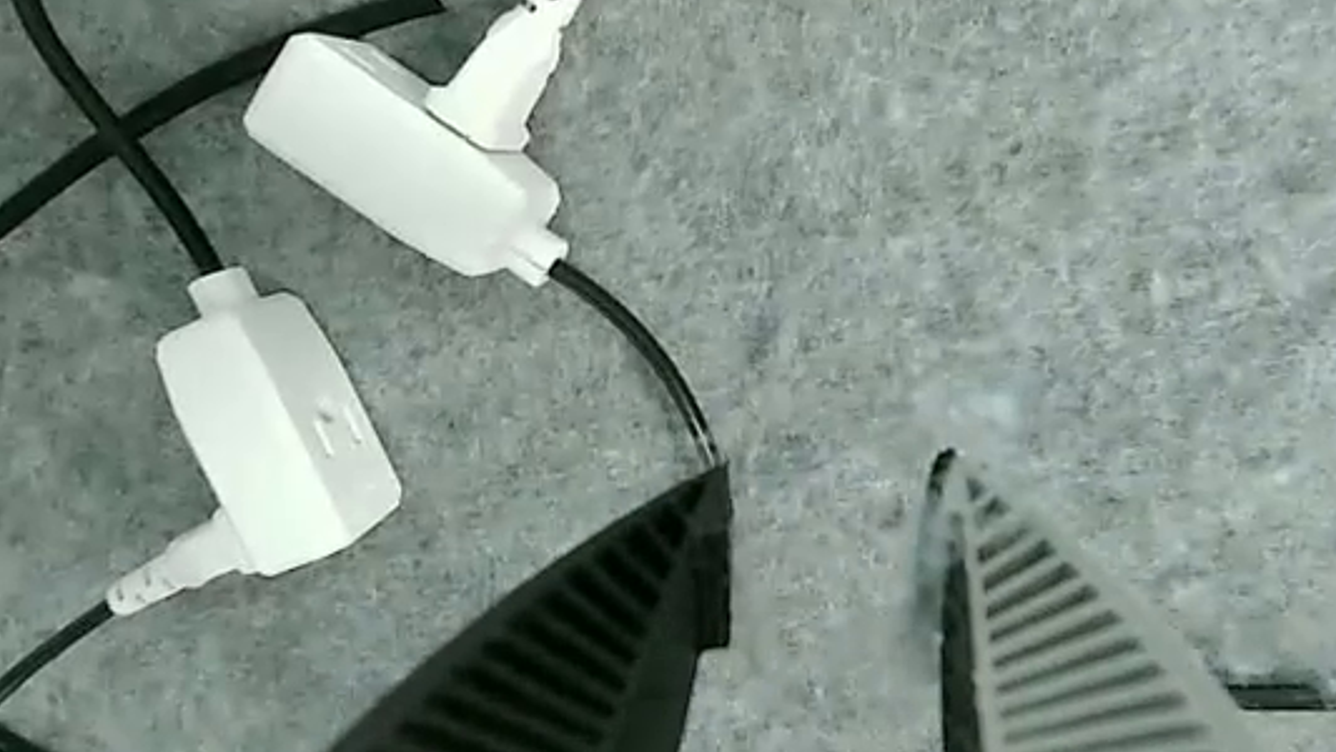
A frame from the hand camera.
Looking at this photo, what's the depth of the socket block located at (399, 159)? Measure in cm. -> I'd estimate 18.8 centimeters.
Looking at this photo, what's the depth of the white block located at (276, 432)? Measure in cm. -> About 20.3 centimeters from the camera.
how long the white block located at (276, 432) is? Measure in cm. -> 5.4 centimeters or so.
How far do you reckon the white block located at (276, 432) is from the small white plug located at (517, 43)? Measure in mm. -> Just about 82 millimeters.
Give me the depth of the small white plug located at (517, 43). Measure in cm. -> Somewhere near 19.1 centimeters.
